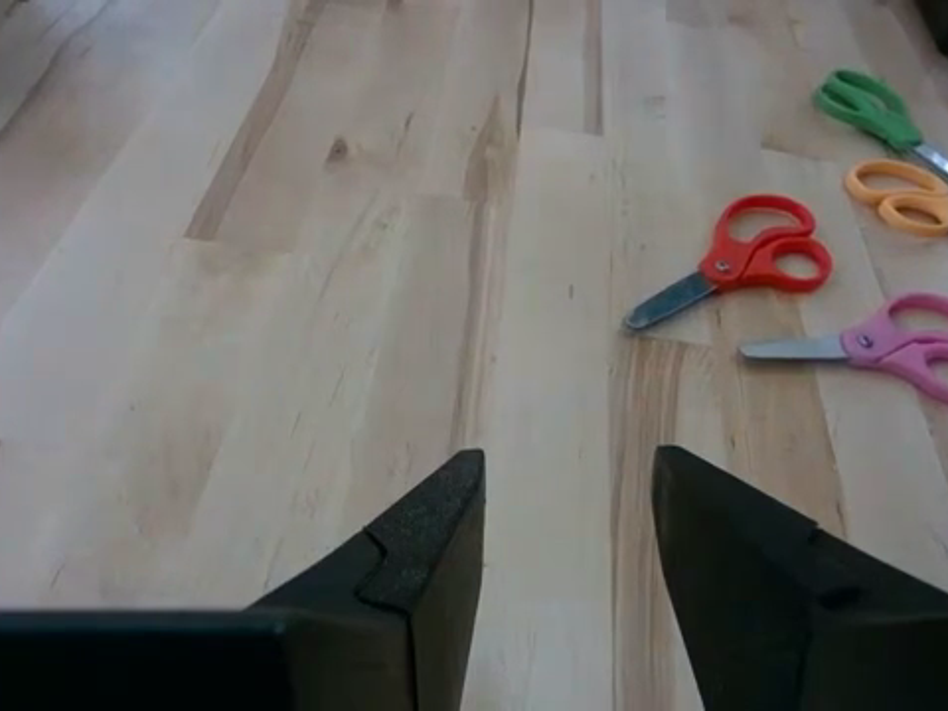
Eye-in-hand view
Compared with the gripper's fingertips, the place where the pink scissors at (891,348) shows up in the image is higher.
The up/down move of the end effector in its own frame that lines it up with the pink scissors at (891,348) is 2.9 centimeters down.
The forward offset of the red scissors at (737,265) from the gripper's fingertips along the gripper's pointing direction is 17.9 centimeters.
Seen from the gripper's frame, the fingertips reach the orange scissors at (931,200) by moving 20.3 centimeters right, 2.2 centimeters up and 23.7 centimeters forward.
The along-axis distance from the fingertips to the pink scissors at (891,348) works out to 15.4 centimeters.
